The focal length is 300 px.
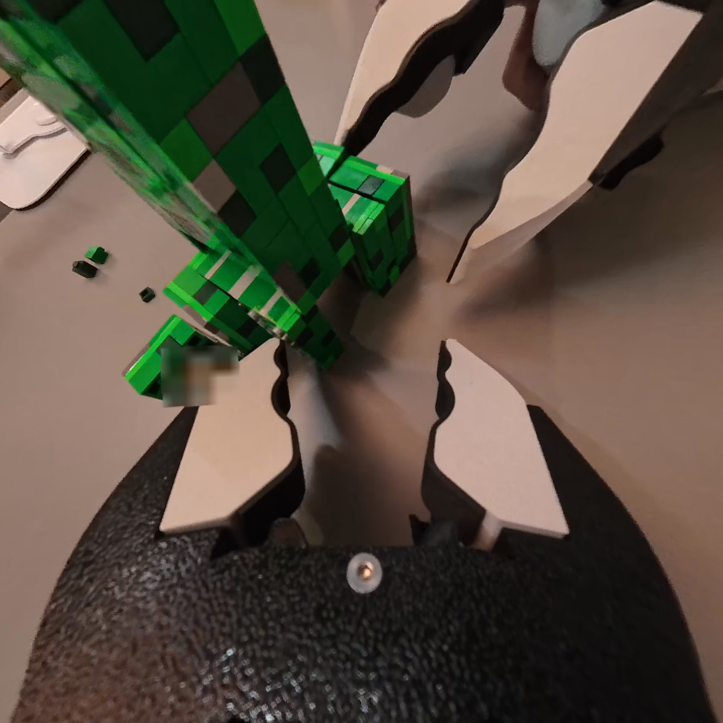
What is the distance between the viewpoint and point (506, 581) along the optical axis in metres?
0.049

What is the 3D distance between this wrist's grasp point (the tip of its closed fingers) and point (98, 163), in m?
0.316

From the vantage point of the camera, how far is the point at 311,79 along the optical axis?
241 mm

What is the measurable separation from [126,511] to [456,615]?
0.064 m

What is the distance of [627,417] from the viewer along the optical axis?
122 millimetres

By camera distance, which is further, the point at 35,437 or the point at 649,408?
the point at 35,437

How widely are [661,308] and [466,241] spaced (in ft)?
0.301

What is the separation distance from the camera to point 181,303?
11.5cm

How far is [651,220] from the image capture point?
0.475 ft

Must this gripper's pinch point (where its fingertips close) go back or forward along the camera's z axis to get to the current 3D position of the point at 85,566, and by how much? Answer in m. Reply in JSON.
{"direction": "back", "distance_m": 0.091}

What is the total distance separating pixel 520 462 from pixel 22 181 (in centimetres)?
45.2

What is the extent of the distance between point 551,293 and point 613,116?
0.225ft

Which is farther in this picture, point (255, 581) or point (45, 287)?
point (45, 287)

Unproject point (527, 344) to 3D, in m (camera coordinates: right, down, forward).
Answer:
(0.076, -0.008, 0.139)

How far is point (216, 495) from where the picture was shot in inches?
2.56

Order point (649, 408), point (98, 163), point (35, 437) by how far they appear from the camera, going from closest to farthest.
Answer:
point (649, 408) < point (35, 437) < point (98, 163)

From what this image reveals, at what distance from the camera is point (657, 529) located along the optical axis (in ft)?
0.356

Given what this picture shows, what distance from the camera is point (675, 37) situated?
8.2 cm

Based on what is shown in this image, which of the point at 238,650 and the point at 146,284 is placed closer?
the point at 238,650

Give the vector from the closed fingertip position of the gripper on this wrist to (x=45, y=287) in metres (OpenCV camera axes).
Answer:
(-0.240, -0.047, 0.086)

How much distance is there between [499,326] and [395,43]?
121 millimetres

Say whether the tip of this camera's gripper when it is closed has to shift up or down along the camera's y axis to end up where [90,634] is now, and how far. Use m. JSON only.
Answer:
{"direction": "down", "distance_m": 0.050}

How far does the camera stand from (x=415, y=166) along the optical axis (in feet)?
0.618

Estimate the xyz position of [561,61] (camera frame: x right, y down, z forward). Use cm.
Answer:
(6.2, -9.4, 9.5)

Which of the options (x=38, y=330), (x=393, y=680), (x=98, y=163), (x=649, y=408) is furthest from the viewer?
(x=98, y=163)

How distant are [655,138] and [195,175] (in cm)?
17.6

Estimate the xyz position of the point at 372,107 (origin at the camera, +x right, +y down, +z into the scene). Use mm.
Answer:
(4, -106, 127)
